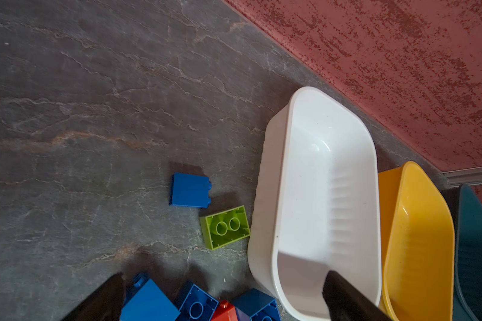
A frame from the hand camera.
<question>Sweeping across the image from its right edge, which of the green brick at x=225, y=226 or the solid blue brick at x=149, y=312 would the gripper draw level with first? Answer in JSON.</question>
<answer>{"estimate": "the green brick"}</answer>
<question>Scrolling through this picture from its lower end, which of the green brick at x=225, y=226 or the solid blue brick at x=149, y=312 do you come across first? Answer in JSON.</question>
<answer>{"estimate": "the solid blue brick"}</answer>
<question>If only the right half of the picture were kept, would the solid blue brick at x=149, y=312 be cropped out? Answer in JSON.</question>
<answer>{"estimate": "yes"}</answer>
